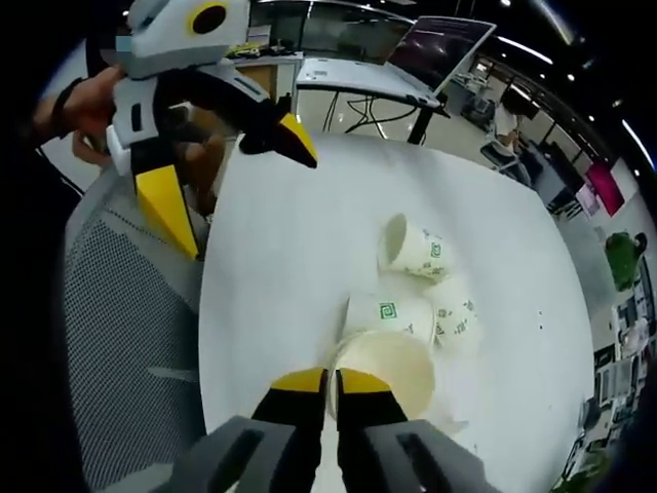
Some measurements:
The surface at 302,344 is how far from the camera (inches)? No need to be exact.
Around 9 inches.
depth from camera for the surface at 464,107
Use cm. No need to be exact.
Depth: 292 centimetres.
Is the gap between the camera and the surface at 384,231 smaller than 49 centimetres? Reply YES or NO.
YES
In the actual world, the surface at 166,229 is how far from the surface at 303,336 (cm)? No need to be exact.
Close to 18 centimetres.
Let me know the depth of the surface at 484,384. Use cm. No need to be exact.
Roughly 22 centimetres.
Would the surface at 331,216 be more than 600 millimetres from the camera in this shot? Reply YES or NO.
NO
